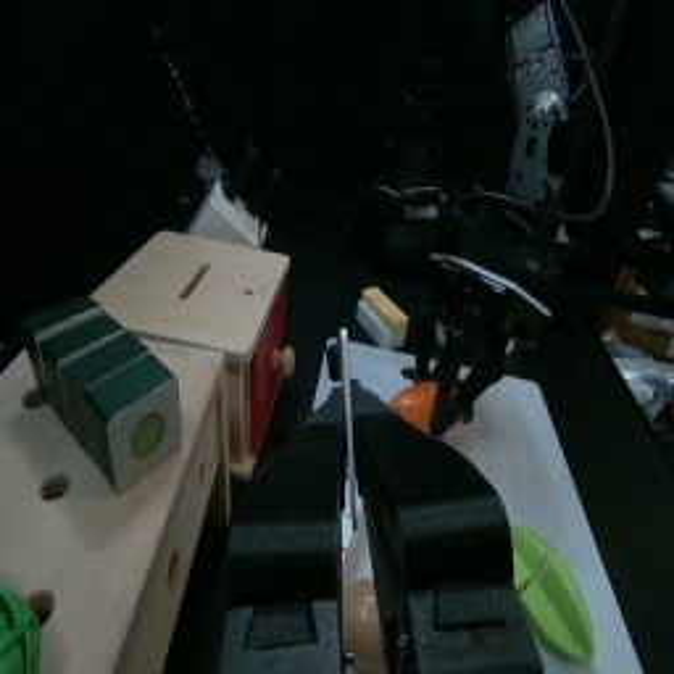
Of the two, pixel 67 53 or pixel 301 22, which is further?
pixel 301 22

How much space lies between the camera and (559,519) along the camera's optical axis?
395mm

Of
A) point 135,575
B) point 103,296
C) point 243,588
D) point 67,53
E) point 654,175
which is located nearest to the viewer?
point 243,588

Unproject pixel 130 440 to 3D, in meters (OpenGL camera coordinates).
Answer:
(-0.098, -0.036, -0.195)

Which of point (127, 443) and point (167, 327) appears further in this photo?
point (167, 327)

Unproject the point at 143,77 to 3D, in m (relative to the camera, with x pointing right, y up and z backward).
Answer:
(-0.327, 0.332, -0.690)

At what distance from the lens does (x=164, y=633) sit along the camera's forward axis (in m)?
0.217

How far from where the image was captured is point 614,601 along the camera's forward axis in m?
0.345

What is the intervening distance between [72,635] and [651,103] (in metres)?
0.995

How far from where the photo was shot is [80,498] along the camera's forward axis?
19.6 cm

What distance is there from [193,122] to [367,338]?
565 millimetres

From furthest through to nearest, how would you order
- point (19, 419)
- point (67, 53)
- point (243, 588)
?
point (67, 53)
point (19, 419)
point (243, 588)

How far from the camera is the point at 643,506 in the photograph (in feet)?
1.379

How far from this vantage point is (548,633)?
29.5 centimetres

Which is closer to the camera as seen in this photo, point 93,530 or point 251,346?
point 93,530

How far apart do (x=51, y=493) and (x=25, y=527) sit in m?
0.021

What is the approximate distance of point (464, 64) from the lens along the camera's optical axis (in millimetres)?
800

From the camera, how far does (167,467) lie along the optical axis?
0.216 m

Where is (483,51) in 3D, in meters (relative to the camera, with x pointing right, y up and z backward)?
(0.280, 0.417, -0.788)

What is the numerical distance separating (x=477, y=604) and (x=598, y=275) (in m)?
0.946

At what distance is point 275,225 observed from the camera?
78.0cm

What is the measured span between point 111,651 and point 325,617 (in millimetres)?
132

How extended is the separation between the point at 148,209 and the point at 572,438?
72.9 cm
